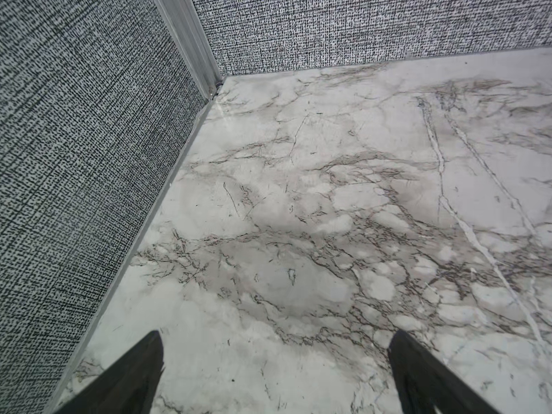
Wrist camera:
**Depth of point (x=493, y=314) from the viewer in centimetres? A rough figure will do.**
19

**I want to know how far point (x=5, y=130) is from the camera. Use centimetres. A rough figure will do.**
23

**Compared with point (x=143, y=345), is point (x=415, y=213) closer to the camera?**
No

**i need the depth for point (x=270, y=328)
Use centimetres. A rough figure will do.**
22

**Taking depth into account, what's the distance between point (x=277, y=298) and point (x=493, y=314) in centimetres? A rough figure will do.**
18

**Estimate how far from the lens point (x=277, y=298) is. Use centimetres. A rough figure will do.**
23

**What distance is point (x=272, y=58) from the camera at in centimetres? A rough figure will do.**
45

